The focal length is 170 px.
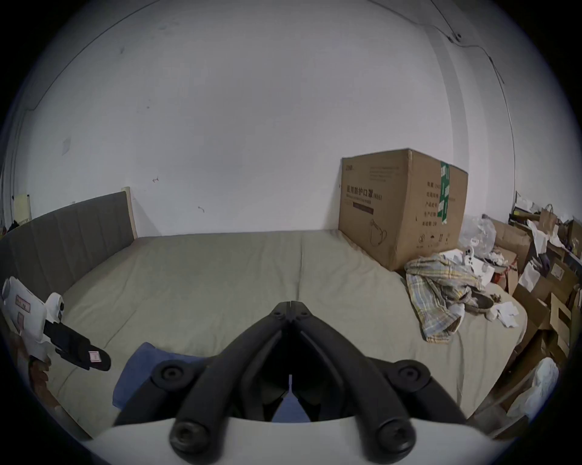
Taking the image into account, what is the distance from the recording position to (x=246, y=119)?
0.877 m

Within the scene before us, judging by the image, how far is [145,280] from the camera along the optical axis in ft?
1.605

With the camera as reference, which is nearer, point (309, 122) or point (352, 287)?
point (352, 287)

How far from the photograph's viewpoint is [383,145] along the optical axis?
1.060 metres

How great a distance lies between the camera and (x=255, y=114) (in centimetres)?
87.6

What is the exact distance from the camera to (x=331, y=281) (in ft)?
1.878

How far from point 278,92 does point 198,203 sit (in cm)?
87.4

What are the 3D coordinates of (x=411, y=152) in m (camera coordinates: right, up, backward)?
(0.448, 0.298, -0.492)

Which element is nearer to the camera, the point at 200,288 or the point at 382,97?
the point at 200,288

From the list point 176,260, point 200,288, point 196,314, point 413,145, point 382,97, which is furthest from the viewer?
point 413,145

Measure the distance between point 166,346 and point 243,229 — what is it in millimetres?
874

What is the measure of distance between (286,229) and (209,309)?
79.1cm

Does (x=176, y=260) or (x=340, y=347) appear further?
(x=176, y=260)

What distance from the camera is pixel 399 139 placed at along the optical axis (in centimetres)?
105.6

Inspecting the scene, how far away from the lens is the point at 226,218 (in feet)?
3.453

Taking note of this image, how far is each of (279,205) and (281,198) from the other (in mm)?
50

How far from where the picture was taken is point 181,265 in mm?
628

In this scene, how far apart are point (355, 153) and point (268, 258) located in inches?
35.86

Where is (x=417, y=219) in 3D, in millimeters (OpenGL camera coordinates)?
(516, 53, -578)

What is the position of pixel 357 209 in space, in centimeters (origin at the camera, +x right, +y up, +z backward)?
(37.5, 13.5, -92.2)

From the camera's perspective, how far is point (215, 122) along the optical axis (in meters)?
0.848

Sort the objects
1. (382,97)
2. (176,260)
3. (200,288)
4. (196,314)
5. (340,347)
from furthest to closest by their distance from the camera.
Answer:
(382,97)
(176,260)
(200,288)
(196,314)
(340,347)

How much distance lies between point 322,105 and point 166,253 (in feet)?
4.174
